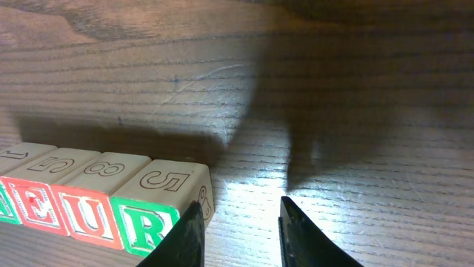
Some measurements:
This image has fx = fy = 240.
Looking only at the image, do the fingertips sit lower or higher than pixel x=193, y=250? higher
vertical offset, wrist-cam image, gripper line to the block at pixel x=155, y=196 1.3 centimeters up
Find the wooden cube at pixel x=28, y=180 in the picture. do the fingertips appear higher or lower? lower
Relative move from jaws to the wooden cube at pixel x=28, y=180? 8.7 centimeters left / 1.1 centimeters up / 1.0 centimeters forward
